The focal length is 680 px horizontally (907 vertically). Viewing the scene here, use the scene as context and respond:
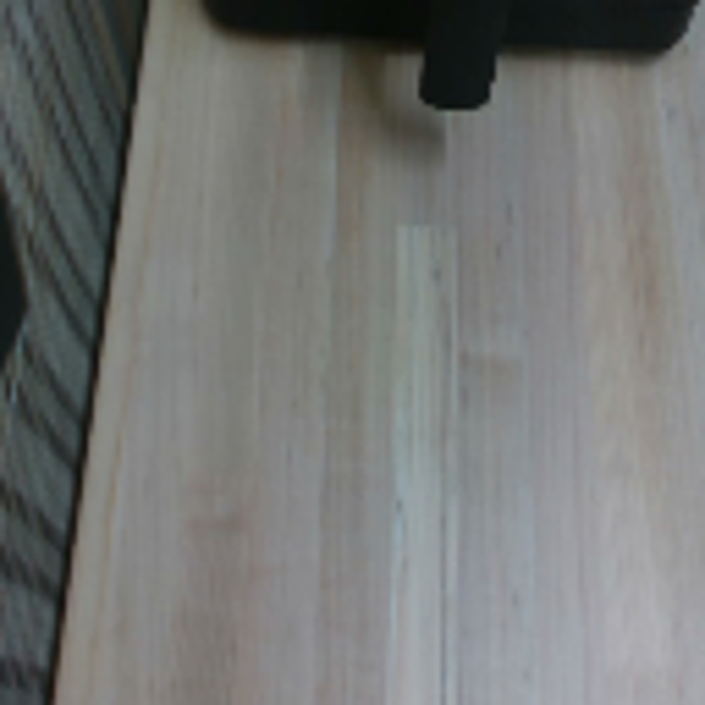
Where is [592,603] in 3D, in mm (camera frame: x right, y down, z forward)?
(109, 87, 314)

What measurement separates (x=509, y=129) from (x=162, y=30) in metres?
0.209

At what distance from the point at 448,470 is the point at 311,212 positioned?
0.423 ft

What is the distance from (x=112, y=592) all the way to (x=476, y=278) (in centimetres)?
21.4

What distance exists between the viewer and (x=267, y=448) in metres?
0.338

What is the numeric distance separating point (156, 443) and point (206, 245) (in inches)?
3.33

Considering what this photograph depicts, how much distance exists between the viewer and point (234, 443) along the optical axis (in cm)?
33.9

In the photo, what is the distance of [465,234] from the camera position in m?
0.366

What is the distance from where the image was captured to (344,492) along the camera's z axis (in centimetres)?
33.1

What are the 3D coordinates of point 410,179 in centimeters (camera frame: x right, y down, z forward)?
(3.1, -7.1, 37.6)

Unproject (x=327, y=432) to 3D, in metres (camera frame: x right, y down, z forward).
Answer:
(-0.013, 0.031, 0.339)

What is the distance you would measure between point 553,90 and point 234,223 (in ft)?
0.620

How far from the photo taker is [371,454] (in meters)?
0.336

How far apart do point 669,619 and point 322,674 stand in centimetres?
15.8

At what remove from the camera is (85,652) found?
316mm

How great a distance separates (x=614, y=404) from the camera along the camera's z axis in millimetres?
339

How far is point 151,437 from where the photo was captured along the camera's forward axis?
13.44 inches

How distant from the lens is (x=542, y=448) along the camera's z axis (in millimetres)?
334
